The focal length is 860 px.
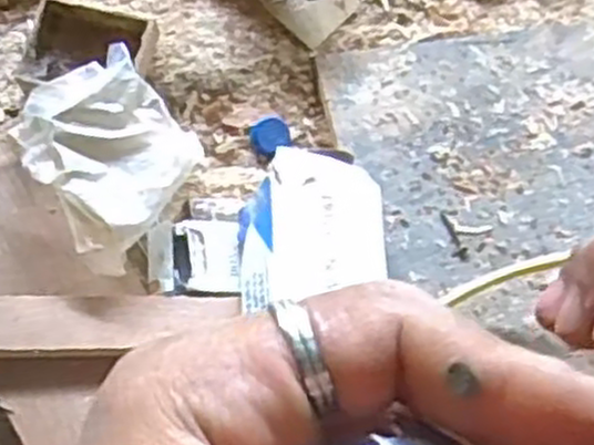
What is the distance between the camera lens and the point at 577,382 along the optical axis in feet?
0.437

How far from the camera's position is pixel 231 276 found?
2.095 feet

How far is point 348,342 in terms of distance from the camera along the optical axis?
13.6cm

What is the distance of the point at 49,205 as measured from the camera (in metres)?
0.638

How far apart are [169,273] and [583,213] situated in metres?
0.326

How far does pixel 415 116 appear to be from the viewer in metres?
0.747

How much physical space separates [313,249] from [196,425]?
1.567ft

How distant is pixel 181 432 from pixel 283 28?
2.218 ft

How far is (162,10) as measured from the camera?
736 millimetres

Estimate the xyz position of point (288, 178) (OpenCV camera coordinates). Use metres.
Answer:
(-0.009, -0.031, 0.621)

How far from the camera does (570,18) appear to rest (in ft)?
2.741

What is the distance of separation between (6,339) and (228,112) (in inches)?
11.03

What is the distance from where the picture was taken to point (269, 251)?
0.595 metres

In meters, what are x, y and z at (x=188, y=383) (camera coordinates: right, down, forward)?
(-0.017, 0.025, 0.130)

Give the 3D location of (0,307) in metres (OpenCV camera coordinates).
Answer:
(-0.205, 0.059, 0.570)

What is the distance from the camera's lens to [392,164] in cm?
72.0
